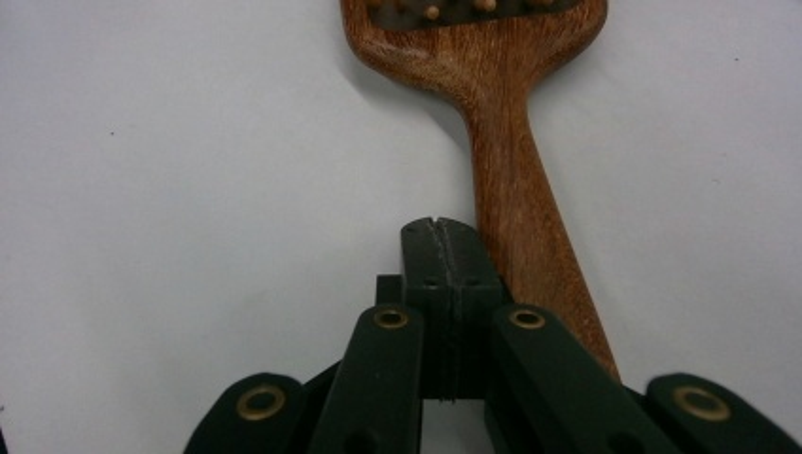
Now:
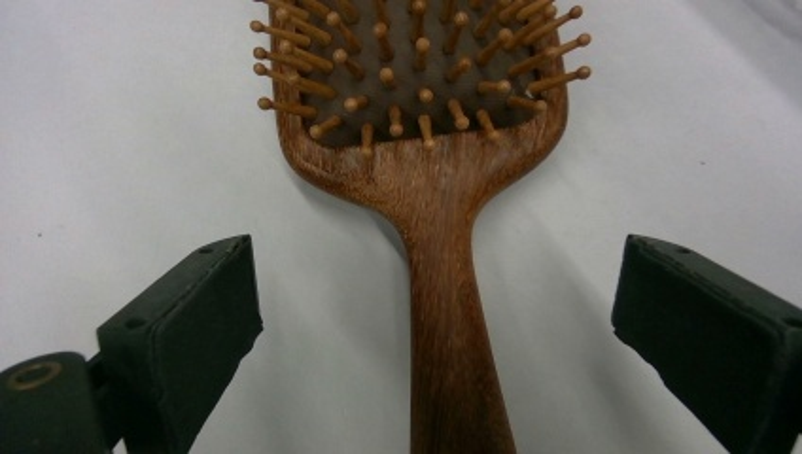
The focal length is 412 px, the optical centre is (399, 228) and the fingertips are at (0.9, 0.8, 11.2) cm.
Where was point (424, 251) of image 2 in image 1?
[484, 111]
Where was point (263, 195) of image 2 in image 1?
[323, 95]
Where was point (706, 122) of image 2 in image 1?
[735, 26]
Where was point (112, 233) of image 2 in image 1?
[179, 130]
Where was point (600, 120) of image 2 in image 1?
[634, 28]
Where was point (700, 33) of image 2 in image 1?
out of view
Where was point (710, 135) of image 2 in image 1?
[740, 37]
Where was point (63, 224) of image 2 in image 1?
[134, 123]
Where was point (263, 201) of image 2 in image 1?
[323, 100]
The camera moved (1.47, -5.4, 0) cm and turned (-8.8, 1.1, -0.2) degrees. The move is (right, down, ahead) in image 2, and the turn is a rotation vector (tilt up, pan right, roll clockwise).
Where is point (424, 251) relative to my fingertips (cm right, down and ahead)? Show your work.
Match in image 1: (484, 111)
Lens distortion: small
Corrected for the turn = (484, 111) rotated by (8.8, -1.1, 0.2) degrees = (481, 40)
Parallax in y = 40 - 251 = -211 px
Pixels from centre = 40 - 228 = -188 px
Depth = (focal length × move down - pixels from centre × move ahead) / parallax = (412 × (-5.4) - (-188) × 0) / (-211) = (-2224.8 - 0) / (-211) = -2224.8 / (-211) = 10.5 cm
Right of the camera = (x - centre x) × depth / focal length = (424 - 399) × 10.5 / 412 = 0.6 cm
Down from the camera = (y - centre y) × depth / focal length = (251 - 228) × 10.5 / 412 = 0.6 cm
From the fingertips = (right, down, depth) - fingertips = (0.6, 0.6, 10.5) - (0.9, 0.8, 11.2) = (-0.3, -0.2, -0.7) cm
Between the fingers? yes
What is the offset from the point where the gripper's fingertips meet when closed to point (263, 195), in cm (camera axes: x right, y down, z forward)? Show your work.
Match in image 1: (323, 95)
Lens distortion: small
Corrected for the turn = (323, 95) rotated by (8.8, -1.1, 0.2) degrees = (310, 20)
Parallax in y = 20 - 195 = -175 px
Pixels from centre = 20 - 228 = -208 px
Depth = (focal length × move down - pixels from centre × move ahead) / parallax = (412 × (-5.4) - (-208) × 0) / (-175) = (-2224.8 - 0) / (-175) = -2224.8 / (-175) = 12.7 cm
Right of the camera = (x - centre x) × depth / focal length = (263 - 399) × 12.7 / 412 = -4.2 cm
Down from the camera = (y - centre y) × depth / focal length = (195 - 228) × 12.7 / 412 = -1.0 cm
From the fingertips = (right, down, depth) - fingertips = (-4.2, -1.0, 12.7) - (0.9, 0.8, 11.2) = (-5.1, -1.8, 1.5) cm
Between the fingers? no
